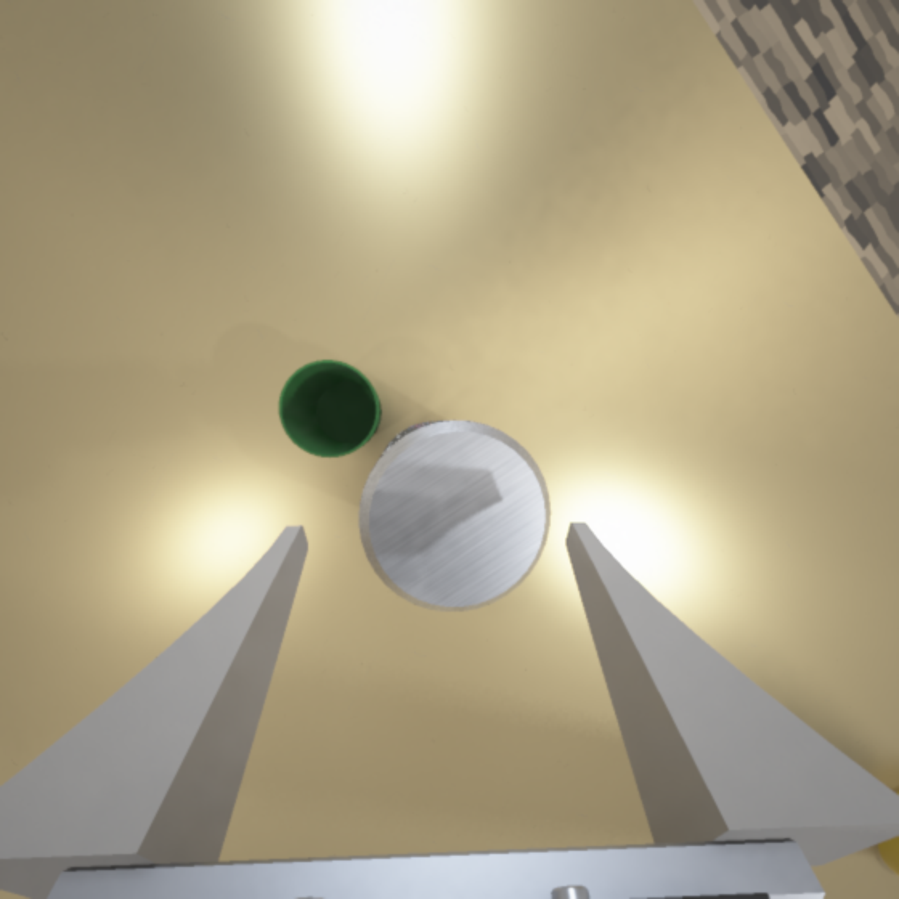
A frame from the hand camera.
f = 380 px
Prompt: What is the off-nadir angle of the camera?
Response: Approximately 8°

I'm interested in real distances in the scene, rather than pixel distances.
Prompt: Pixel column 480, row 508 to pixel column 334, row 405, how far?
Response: Approximately 13.3 centimeters

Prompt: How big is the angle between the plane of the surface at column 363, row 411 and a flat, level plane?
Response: Approximately 0°

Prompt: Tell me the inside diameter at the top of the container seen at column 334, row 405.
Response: Approximately 4.2 centimeters

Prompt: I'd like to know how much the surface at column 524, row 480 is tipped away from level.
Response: Approximately 0°

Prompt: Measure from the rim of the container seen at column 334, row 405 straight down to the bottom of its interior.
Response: Approximately 6.1 centimeters

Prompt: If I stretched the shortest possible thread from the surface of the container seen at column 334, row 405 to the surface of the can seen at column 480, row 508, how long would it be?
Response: Approximately 0.9 centimeters

